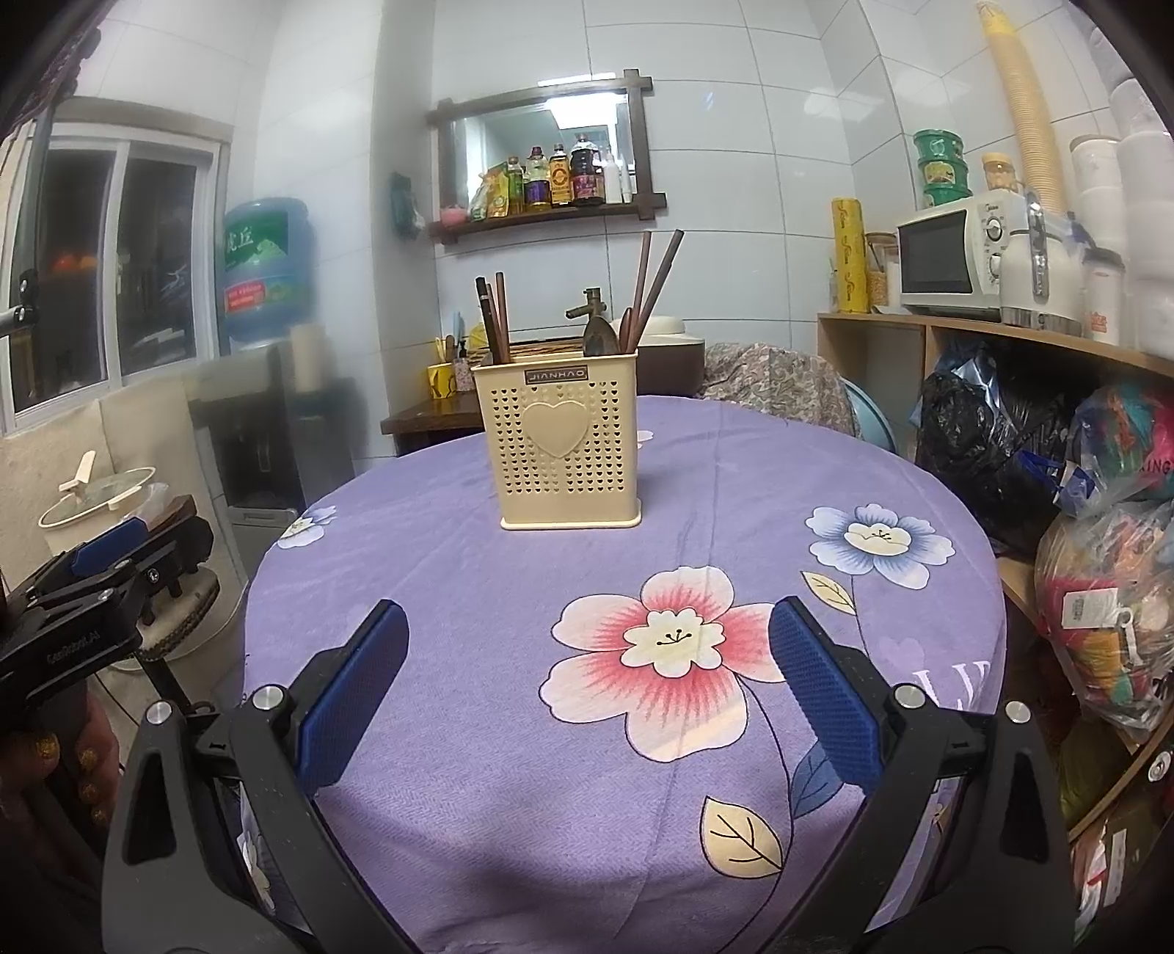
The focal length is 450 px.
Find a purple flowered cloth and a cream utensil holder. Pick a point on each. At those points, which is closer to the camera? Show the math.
Purple flowered cloth: at (588, 763), depth ≈ 17.8 cm
Cream utensil holder: at (560, 415), depth ≈ 37.6 cm
Depths: 17.8 < 37.6
Closer: purple flowered cloth
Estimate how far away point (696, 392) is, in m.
1.016
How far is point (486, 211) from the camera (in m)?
1.228
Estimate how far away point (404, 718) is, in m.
0.205
